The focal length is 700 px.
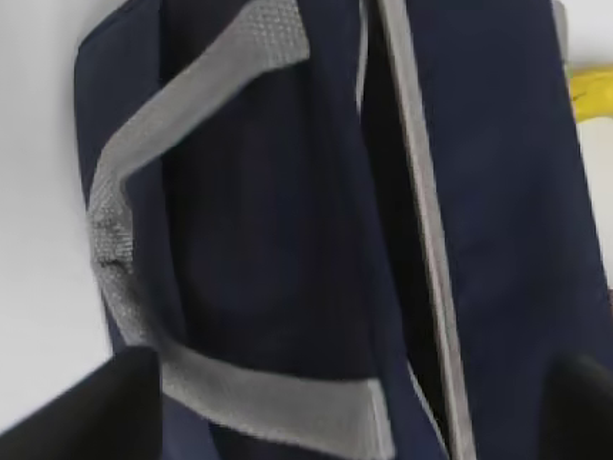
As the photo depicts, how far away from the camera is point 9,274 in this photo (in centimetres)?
35.6

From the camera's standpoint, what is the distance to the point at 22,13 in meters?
0.372

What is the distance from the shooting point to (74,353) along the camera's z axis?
35.9 cm

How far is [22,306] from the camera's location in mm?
356

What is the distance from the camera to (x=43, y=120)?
14.52 inches

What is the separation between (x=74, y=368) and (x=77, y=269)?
49mm

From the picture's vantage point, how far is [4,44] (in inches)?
14.48

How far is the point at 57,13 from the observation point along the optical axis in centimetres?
37.7

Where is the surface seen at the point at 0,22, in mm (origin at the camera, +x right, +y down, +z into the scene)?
(-154, -105, 369)

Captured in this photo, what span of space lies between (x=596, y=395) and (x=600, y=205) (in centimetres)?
39.4

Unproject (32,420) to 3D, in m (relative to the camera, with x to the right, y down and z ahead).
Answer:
(-0.035, 0.024, 0.091)

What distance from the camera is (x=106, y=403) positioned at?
97mm

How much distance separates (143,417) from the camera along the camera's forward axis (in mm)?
111

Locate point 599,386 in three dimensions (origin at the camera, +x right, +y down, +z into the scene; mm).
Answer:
(43, 23, 101)
